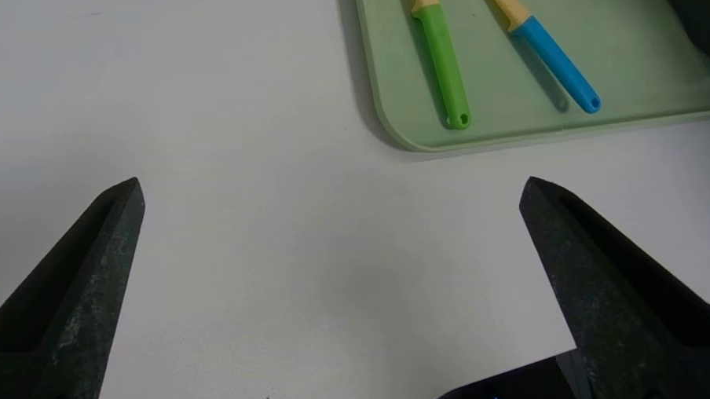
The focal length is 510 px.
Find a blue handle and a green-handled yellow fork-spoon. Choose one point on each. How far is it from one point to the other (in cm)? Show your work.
Blue handle: at (531, 30), depth ≈ 32.6 cm
Green-handled yellow fork-spoon: at (426, 10), depth ≈ 30.3 cm
Difference in the image plane ≈ 7.5 cm
Depth difference = 32.6 - 30.3 = 2.3 cm
Distance = √(difference in the image plane² + depth difference²) = √(7.5² + 2.3²) = 7.8 cm
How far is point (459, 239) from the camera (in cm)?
31.6
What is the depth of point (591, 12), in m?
0.360
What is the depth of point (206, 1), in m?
0.278
